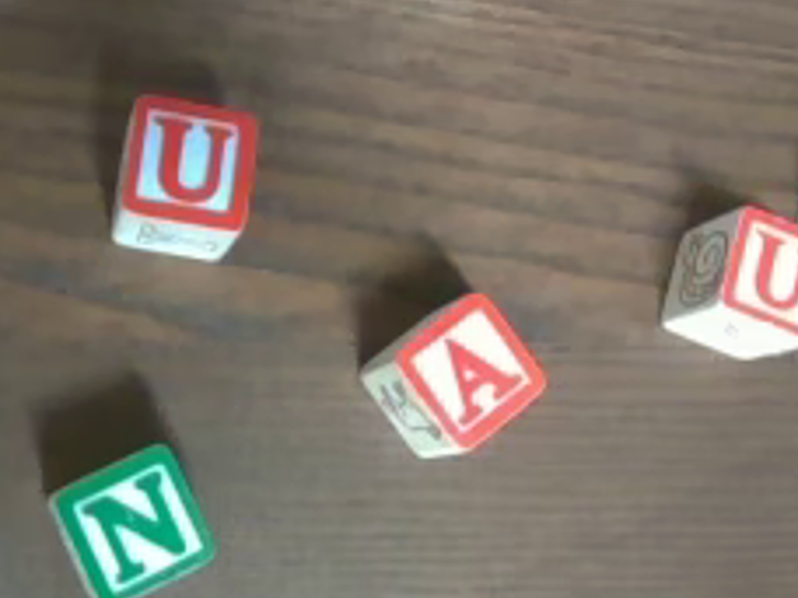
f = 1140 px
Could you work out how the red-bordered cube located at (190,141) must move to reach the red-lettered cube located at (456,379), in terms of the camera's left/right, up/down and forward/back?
Right: 7 centimeters / down: 6 centimeters / forward: 0 centimeters.
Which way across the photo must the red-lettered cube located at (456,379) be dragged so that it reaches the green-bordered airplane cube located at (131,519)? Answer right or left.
Left.
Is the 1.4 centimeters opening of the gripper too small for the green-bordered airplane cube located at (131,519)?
Yes.
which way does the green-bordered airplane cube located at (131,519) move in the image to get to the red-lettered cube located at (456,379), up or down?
Up.
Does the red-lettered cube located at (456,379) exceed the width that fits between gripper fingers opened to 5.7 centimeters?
No.
